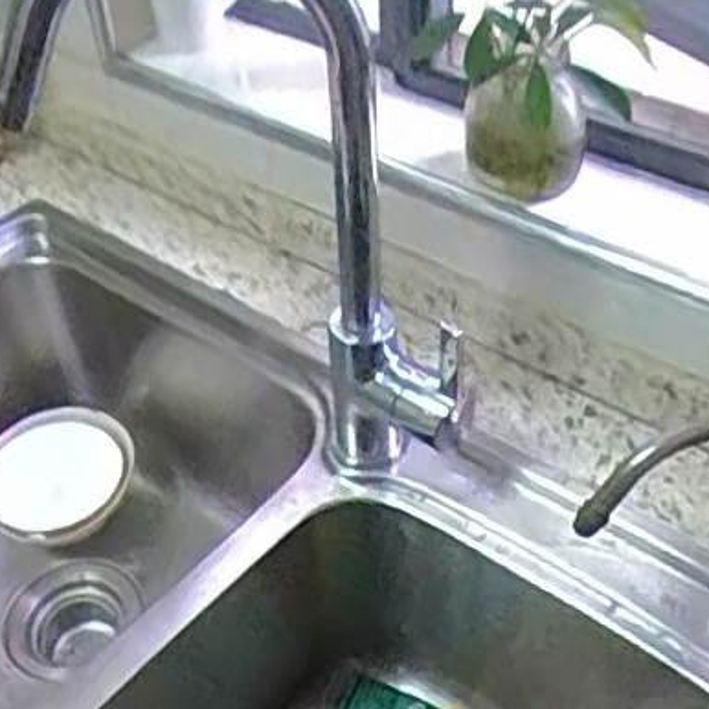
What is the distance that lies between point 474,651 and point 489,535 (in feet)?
0.335

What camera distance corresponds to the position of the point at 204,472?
35.60 inches

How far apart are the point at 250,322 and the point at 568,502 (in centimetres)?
27.7

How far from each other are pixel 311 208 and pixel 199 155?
13.0cm

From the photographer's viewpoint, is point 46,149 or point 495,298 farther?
point 46,149

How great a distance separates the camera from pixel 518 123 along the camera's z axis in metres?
0.653

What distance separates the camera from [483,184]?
69.8 cm

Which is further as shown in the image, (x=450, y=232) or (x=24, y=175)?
(x=24, y=175)

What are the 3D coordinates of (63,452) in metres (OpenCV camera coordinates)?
(-0.246, 0.083, 0.875)

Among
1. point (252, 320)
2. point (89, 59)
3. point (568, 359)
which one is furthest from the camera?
point (89, 59)

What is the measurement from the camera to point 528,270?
703mm

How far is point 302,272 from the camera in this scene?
810 mm

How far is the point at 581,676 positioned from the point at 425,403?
19.5cm

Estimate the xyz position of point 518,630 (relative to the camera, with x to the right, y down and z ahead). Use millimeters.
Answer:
(102, 171, 645)

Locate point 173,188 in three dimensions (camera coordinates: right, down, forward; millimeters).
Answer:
(-155, -142, 887)

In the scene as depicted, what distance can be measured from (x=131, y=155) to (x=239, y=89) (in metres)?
0.126

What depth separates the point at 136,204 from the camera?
922 millimetres

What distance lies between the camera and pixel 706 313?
0.632m

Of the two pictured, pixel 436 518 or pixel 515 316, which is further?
pixel 515 316

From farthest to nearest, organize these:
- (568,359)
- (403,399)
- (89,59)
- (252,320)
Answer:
(89,59) > (252,320) > (568,359) > (403,399)

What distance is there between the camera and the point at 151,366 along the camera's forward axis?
36.61 inches

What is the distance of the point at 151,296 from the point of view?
2.683 feet

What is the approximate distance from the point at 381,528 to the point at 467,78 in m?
0.305
